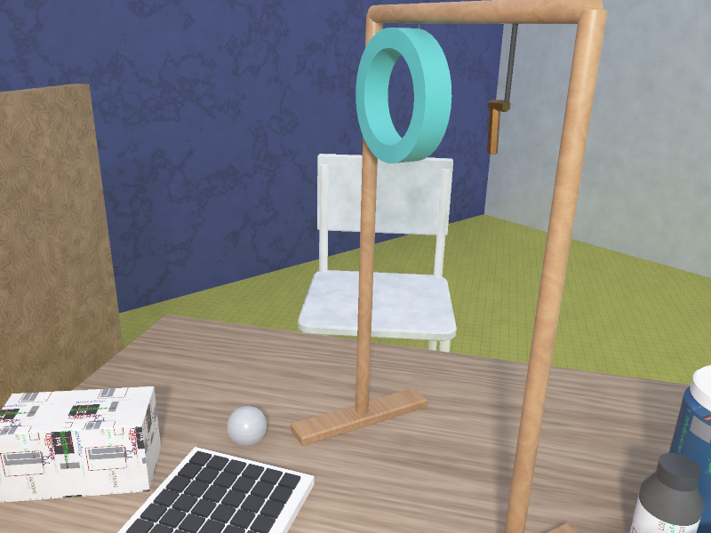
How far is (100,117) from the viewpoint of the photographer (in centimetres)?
244.7

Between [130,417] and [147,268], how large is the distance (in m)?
2.339

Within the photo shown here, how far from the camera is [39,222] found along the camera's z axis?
2.537ft

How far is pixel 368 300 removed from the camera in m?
0.628

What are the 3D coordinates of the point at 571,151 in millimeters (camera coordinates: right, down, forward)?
(127, -68, 360)

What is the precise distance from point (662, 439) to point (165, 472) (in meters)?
0.528

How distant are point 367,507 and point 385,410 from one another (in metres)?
0.139

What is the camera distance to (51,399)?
582mm

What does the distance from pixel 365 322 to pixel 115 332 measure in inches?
20.00

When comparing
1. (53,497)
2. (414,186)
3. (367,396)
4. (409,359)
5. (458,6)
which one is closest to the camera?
(458,6)

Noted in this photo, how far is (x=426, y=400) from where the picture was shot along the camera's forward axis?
70.8 cm

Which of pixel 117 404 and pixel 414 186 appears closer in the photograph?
pixel 117 404

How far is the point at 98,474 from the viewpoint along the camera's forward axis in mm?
559

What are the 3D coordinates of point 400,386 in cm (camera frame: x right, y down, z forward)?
(5.6, 14.9, 75.3)

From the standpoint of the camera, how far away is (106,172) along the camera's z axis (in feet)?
8.281

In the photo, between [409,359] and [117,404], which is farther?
[409,359]

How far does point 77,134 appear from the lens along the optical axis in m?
0.826
